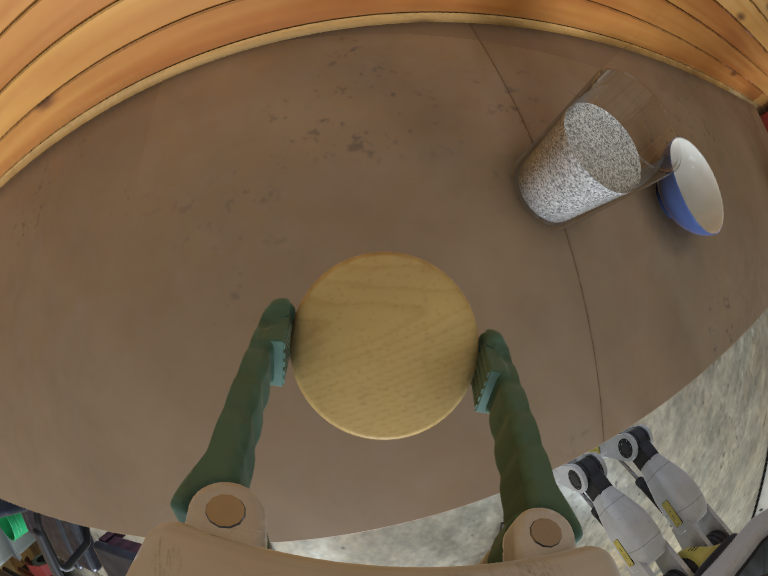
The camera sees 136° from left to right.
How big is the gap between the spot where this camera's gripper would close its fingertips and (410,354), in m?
0.02

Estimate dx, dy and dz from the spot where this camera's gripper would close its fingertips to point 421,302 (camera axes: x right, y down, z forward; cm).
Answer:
(1.9, -2.2, -0.9)

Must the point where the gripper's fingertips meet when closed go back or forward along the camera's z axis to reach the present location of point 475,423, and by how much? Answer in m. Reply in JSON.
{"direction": "forward", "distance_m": 0.122}

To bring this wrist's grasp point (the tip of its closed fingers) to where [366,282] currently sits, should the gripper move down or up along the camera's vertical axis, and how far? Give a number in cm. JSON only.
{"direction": "up", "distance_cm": 3.3}

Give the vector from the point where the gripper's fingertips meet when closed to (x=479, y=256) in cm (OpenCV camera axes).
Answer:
(9.6, -6.2, 14.2)

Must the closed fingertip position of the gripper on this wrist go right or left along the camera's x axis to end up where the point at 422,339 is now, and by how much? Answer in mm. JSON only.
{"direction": "right", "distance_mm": 19}

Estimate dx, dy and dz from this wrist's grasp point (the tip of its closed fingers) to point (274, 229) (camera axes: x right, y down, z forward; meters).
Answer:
(-0.110, -0.088, 0.132)

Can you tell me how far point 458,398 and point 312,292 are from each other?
94 millimetres

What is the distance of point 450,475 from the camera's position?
288mm

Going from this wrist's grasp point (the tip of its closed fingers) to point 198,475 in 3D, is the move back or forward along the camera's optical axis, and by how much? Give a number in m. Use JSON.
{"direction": "back", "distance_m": 0.112}

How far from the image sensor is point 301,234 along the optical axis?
30.7 centimetres

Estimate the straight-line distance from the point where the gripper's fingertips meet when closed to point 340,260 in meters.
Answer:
0.15

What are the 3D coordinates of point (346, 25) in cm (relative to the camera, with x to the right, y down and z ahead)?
(-5.2, -36.2, 34.2)

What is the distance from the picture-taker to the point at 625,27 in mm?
337

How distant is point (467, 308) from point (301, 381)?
94 millimetres

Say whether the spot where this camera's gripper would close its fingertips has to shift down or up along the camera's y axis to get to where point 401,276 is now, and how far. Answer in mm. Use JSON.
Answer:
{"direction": "up", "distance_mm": 36}

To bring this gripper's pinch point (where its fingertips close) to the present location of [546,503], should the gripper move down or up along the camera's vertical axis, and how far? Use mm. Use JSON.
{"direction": "down", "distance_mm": 31}

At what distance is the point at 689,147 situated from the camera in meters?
0.30

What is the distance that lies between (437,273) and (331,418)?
0.306 ft

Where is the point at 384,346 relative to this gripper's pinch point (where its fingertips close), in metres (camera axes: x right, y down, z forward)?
(0.000, 0.000, -0.013)
